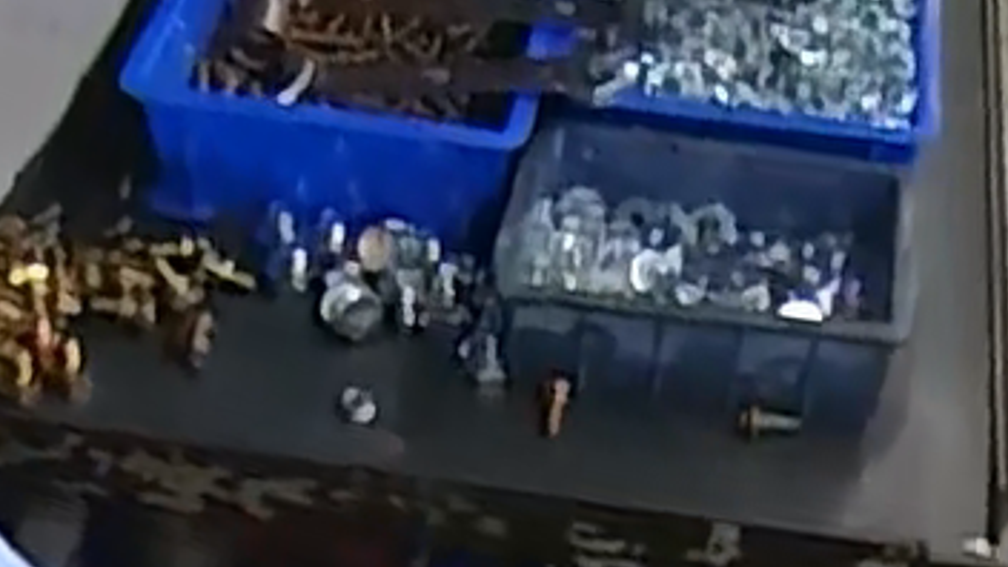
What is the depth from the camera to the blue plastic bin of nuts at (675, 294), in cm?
65.8
